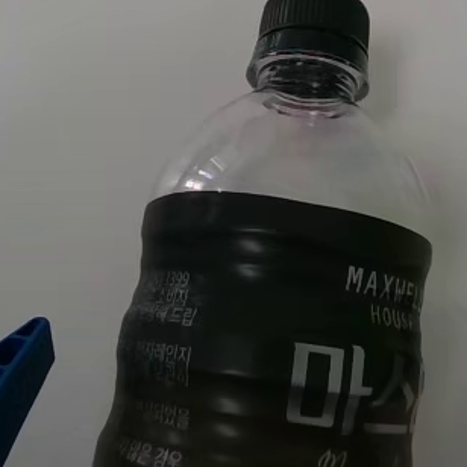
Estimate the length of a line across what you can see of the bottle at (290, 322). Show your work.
Real size ≈ 6.2 cm
Opposite edges: (129, 307), (420, 335)
Apparent size = sqrt((420 - 129)^2 + (335 - 307)^2) = 292 px
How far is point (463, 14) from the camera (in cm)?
19.9
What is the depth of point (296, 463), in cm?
10.1
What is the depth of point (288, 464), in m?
0.101
